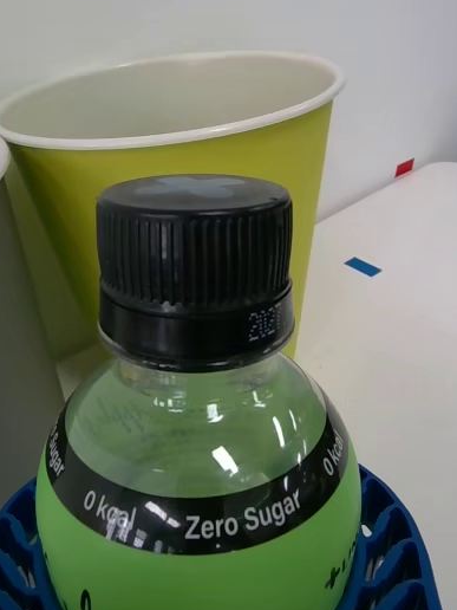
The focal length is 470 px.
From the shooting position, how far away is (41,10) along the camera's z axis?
0.301 metres

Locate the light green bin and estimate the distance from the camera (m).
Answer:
[177, 157], 0.204 m

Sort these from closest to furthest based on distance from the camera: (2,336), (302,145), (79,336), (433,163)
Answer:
(2,336), (302,145), (79,336), (433,163)

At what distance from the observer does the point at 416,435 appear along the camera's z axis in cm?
33.9

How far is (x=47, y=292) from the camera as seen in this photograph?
397mm

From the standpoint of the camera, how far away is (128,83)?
0.353 meters

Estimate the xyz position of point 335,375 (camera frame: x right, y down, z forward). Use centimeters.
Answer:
(8.9, 5.9, 39.3)

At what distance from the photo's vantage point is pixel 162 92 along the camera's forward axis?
1.194ft

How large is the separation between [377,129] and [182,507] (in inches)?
24.34

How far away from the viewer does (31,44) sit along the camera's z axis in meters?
0.307

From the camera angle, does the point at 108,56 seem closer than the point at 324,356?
Yes

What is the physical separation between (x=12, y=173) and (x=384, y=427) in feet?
1.078

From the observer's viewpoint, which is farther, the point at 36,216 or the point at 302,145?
the point at 36,216

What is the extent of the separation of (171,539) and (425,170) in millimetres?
736

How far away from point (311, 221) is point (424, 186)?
1.474ft

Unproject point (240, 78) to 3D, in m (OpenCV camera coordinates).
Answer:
(0.009, -0.171, 0.351)

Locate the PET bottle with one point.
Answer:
[198,468]

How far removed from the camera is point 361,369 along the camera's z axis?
1.300ft

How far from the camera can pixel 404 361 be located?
40.0cm
